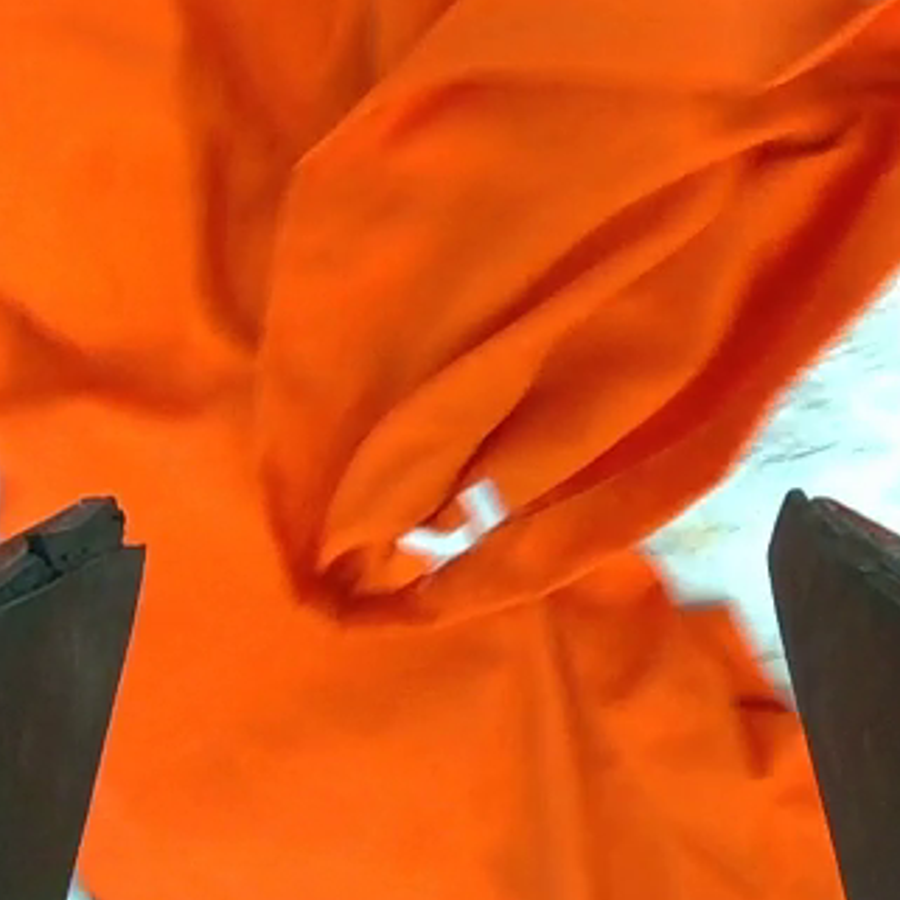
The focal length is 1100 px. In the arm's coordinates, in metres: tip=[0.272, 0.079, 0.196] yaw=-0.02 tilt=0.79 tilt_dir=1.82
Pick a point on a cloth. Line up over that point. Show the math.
Cloth: pixel (433, 164)
Spot straight below the gripper: (602, 390)
Error right in the picture: about -0.040 m
Error up in the picture: about 0.056 m
Picture right, in the arm's axes = (cos(yaw), sin(yaw)) = (cos(-0.02), sin(-0.02)) = (1.000, -0.020)
Picture up, in the arm's axes = (-sin(yaw), cos(yaw)) = (0.020, 1.000)
Move = error right * picture right + error up * picture up = -0.040 * (1.000, -0.020) + 0.056 * (0.020, 1.000) = (-0.039, 0.057) m
Target = tip + move = (0.272, 0.079) + (-0.039, 0.057) = (0.233, 0.136) m
Length of the move = sqrt((-0.039)^2 + 0.057^2) = 0.069 m
Lined up to begin with (within 0.02 m)? 0.069 >= 0.02, so no
